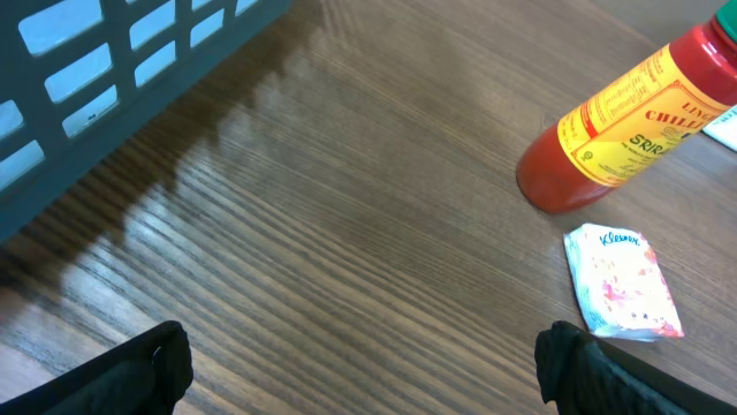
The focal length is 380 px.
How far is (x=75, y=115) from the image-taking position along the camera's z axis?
5.86 inches

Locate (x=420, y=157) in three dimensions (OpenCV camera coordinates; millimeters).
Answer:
(36, -37, 269)

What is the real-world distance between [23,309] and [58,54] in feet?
0.359

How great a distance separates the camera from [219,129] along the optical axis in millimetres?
225

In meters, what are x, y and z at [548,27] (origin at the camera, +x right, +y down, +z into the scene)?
(0.208, -0.211, 0.432)

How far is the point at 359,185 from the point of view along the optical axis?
0.240 m

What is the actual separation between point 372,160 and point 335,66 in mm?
86

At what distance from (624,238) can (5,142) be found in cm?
32.8

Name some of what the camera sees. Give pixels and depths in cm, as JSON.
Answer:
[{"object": "wood-grain counter", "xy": [347, 208], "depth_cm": 22.9}, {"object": "soft squarish Kleenex pack", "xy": [622, 284], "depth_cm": 24.0}]

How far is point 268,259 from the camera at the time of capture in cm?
19.9

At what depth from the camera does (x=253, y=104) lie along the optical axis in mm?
242

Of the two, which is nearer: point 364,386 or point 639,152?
point 364,386

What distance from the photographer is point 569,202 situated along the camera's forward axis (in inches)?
10.43

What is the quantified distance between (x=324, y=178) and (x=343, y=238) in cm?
4.1

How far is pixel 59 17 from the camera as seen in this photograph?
0.225m

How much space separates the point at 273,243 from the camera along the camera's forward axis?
20.3cm

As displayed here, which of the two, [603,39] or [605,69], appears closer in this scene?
[605,69]

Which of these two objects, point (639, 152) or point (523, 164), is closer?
point (639, 152)
